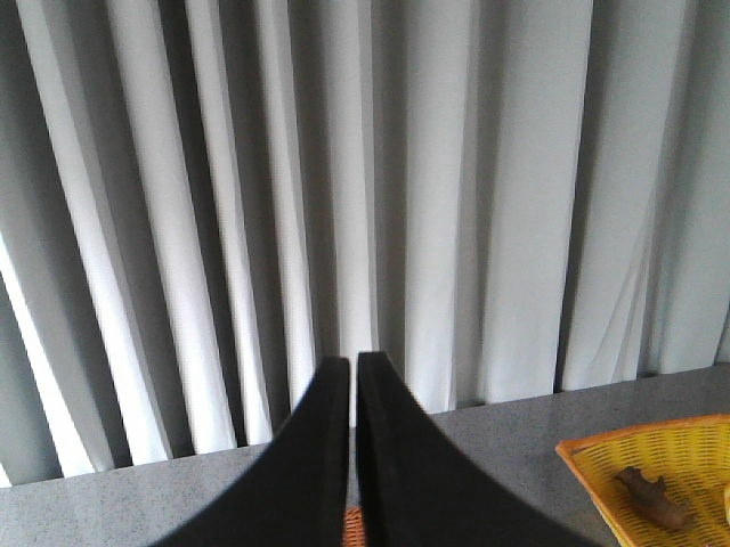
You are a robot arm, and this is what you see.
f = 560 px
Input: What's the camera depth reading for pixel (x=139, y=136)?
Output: It's 65.7 cm away.
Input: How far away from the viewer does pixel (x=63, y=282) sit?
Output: 72.3 cm from the camera.
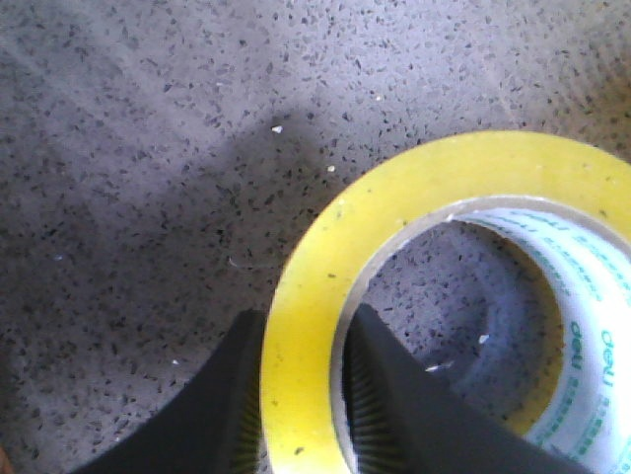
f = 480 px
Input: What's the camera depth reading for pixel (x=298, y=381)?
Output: It's 9.5 cm away.
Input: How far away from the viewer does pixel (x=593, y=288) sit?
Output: 12.6 cm from the camera.
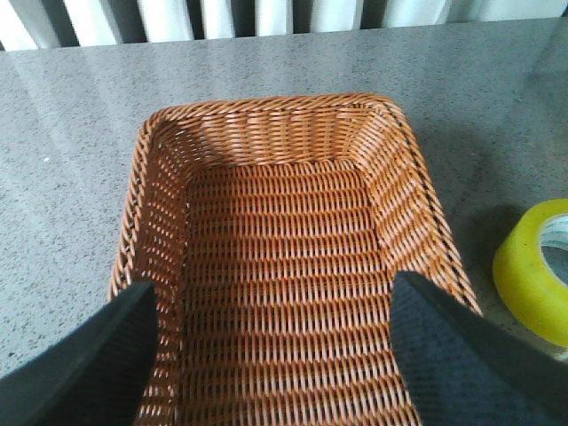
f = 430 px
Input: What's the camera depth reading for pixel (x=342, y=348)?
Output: It's 32.8 cm away.
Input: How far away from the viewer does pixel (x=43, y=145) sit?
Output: 47.1 cm from the camera.
